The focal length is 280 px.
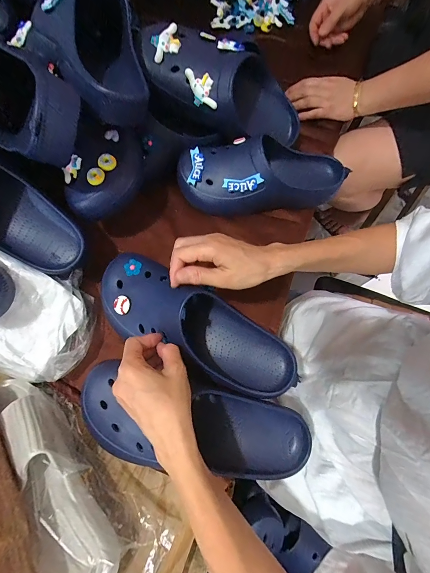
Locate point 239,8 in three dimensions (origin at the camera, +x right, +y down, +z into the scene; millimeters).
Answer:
(58, -662, 673)

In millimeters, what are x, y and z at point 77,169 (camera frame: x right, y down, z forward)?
(-193, -164, 397)

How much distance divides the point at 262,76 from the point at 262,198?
7.91 inches

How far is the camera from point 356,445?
37.9 cm

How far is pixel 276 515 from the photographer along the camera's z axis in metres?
0.540

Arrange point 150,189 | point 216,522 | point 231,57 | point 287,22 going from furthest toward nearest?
point 287,22
point 150,189
point 231,57
point 216,522

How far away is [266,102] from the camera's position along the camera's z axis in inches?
19.56

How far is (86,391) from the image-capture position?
35.4cm

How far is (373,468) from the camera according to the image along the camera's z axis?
36.2 cm

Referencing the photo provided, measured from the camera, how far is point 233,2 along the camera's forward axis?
2.216ft

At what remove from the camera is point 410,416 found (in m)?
0.301

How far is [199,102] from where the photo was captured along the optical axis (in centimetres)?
43.6

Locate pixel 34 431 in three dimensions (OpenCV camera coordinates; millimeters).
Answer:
(-206, 165, 322)

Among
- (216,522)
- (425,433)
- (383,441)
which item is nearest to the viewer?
(216,522)

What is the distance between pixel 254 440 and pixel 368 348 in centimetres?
22.9

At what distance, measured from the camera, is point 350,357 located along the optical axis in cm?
45.1

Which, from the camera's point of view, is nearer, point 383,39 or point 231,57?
point 231,57

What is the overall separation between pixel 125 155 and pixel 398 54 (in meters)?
0.797

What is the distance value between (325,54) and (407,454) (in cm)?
78.4

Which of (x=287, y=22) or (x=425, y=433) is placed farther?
(x=287, y=22)

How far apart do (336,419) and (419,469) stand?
0.157 metres

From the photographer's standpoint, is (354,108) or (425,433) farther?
(354,108)

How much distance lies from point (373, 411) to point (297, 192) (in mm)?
339
